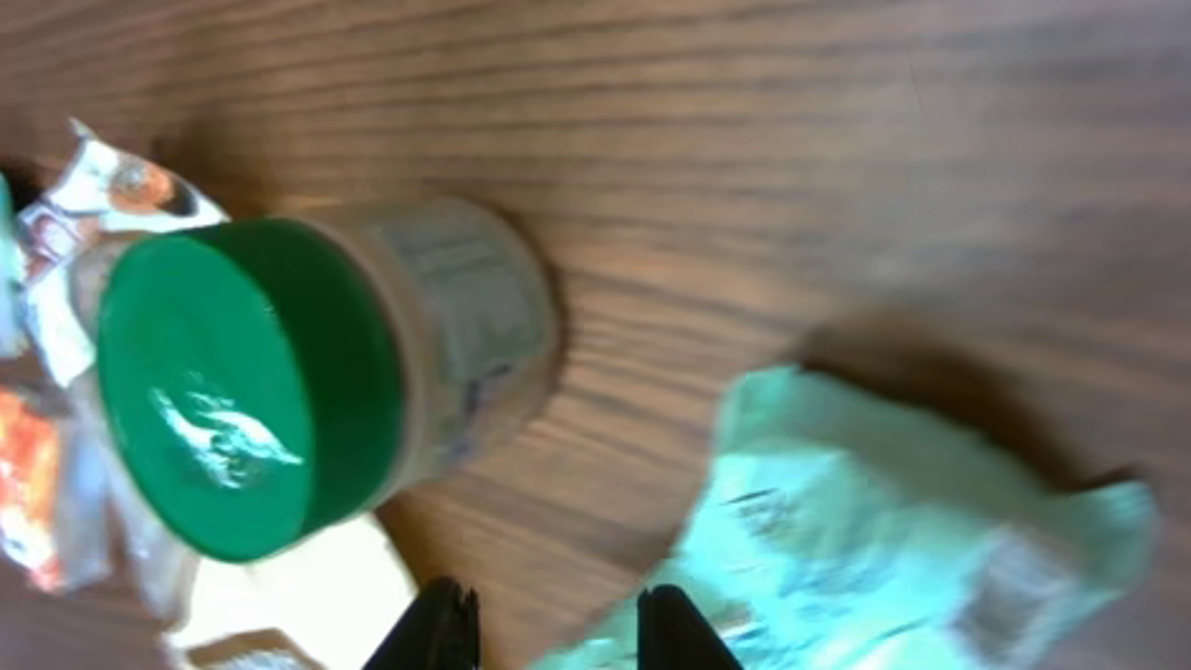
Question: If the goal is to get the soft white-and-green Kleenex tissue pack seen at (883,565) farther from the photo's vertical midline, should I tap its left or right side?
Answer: Left

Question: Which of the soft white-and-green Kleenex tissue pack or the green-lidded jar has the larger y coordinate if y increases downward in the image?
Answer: The soft white-and-green Kleenex tissue pack

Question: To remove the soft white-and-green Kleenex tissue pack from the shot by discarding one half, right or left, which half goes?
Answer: Right

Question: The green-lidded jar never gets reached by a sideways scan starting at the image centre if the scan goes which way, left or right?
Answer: Right

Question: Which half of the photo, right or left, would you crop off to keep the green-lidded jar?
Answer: Right

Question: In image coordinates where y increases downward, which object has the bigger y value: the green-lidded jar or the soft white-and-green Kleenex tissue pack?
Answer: The soft white-and-green Kleenex tissue pack

